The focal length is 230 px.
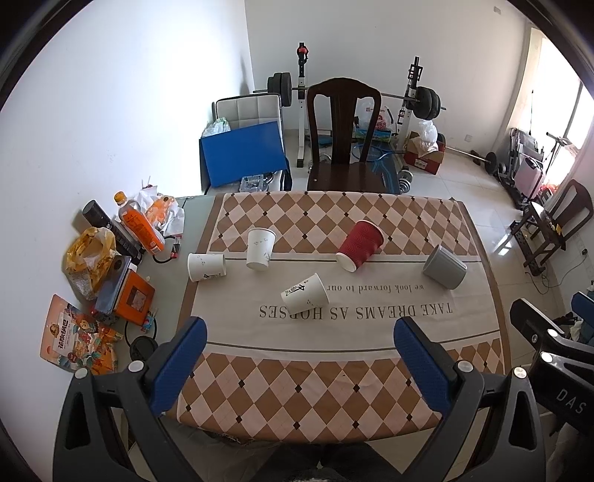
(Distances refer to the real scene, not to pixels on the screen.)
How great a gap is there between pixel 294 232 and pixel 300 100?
67.40 inches

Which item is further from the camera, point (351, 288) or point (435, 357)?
point (351, 288)

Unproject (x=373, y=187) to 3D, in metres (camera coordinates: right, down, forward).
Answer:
(0.443, -0.376, 1.265)

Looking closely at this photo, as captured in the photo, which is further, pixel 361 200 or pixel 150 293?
pixel 361 200

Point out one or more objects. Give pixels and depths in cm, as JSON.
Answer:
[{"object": "printed lettering", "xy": [358, 311], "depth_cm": 50.9}, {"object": "toppled paper cup", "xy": [305, 293], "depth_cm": 47.4}]

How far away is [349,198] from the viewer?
2.329 feet

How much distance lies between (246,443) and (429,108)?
7.806ft

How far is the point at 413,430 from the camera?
1.097 feet

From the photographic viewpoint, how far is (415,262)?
0.572 metres

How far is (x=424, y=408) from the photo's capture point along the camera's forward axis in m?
0.361

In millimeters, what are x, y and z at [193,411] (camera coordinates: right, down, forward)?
(-234, 361, 377)

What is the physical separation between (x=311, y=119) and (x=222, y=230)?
2.937 feet

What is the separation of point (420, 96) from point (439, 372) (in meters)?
2.258

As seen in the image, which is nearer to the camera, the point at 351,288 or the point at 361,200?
the point at 351,288

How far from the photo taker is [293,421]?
0.373 metres

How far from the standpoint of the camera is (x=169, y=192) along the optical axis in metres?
0.848

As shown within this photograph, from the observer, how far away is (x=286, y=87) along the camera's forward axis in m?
1.497

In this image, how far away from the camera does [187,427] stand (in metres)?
0.361
